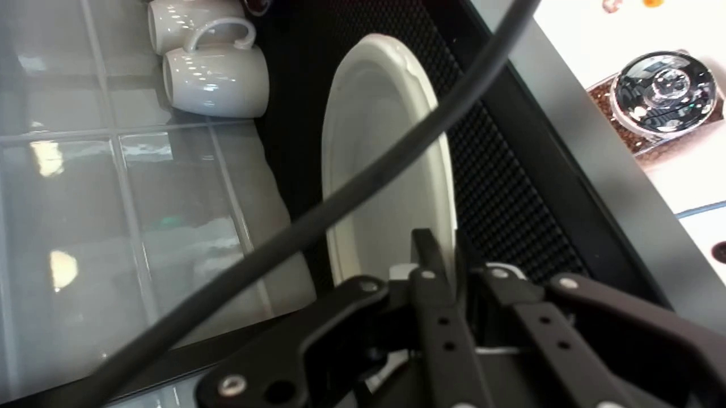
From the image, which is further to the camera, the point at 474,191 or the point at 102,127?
the point at 102,127

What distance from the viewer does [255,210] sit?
482 mm

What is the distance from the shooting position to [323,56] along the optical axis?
35.7cm

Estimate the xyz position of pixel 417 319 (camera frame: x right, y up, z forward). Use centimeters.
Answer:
(1.2, -2.7, 9.8)

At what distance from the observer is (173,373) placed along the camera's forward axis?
0.361 m

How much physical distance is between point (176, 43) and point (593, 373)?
0.496 meters

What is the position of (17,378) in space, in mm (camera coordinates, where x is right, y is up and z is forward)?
(-291, -143, 347)

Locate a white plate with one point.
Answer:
[371,118]

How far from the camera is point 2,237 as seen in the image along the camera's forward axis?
15.17 inches

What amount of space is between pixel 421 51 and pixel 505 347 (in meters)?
0.193

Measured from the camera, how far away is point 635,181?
189mm

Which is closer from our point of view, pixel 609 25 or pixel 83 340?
pixel 83 340

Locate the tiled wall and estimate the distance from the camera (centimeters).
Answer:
(176, 187), 46.1 centimeters

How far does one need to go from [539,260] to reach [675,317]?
0.096 m

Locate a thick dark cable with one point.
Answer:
(340, 198)

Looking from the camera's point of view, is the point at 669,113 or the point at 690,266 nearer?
the point at 690,266

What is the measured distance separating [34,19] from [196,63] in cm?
22.5

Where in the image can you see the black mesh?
(499, 181)

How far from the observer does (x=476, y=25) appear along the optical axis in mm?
211

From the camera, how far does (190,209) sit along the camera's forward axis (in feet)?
1.494

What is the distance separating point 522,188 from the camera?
201 millimetres
